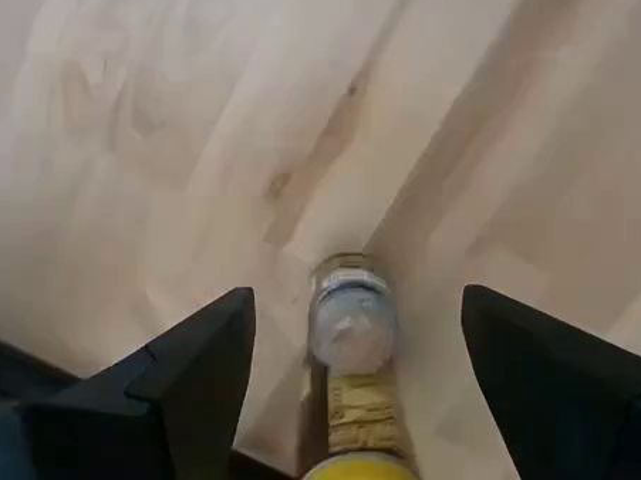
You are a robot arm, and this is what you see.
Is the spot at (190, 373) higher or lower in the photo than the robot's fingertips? In the photo, the spot at (190, 373) appears lower than the robot's fingertips.
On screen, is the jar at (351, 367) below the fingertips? Yes.
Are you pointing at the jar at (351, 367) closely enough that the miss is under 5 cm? No
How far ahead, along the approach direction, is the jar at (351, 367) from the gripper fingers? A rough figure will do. Estimated 7 cm.
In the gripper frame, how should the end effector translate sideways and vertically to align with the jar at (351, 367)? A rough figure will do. Shift 1 cm right and 7 cm down.
